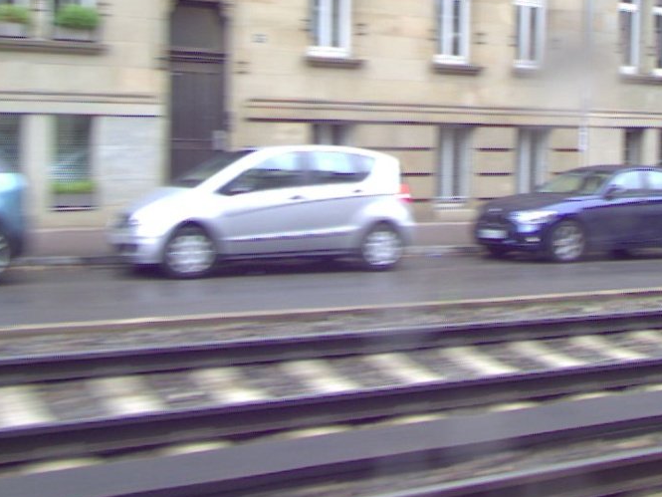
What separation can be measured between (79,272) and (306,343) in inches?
209

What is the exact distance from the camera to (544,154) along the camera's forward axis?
19892mm

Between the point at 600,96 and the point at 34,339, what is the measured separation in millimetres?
15883

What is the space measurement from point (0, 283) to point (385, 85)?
9193mm

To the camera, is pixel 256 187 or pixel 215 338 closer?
pixel 215 338

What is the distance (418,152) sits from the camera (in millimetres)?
18344

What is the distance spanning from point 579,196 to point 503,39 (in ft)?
18.8

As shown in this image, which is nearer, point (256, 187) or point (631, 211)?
point (256, 187)

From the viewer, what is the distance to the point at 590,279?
11068 millimetres

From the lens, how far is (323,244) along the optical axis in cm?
1240

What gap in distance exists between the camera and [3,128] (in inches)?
611

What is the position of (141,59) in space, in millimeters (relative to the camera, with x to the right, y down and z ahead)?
(-3027, -2918, 15764)

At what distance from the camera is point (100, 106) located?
1545 cm

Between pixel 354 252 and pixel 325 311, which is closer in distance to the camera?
pixel 325 311

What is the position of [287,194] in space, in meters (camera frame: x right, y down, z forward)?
(-0.52, -0.64, 12.07)

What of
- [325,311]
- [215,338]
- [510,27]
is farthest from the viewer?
[510,27]

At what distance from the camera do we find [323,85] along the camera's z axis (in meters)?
17.4

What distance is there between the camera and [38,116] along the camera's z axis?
1505 centimetres

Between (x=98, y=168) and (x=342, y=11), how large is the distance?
5.32 meters

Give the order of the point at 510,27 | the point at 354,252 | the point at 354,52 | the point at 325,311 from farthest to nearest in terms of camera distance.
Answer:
the point at 510,27 → the point at 354,52 → the point at 354,252 → the point at 325,311

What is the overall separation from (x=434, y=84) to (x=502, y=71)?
165cm

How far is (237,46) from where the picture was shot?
1652cm

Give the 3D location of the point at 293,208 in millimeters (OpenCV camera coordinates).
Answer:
(-452, -482, 12122)
